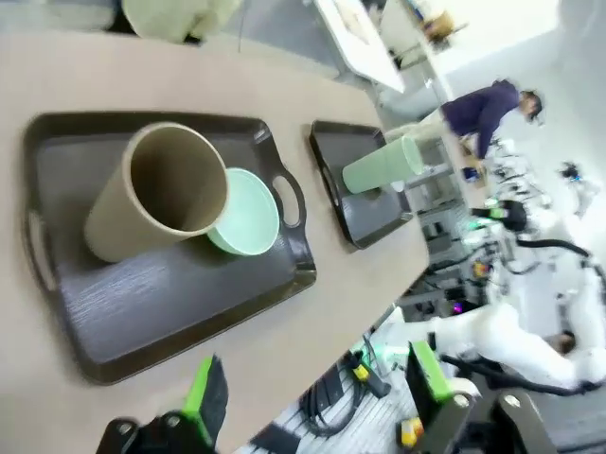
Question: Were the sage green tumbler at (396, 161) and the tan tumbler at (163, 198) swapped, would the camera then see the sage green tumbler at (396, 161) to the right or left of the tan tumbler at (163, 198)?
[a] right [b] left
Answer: b

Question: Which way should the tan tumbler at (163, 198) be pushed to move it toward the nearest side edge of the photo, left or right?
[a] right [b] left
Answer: b

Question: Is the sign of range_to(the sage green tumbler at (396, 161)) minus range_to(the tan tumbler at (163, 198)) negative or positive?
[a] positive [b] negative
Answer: a

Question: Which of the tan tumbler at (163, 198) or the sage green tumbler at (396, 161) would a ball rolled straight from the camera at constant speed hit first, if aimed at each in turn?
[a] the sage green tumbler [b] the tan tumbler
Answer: b

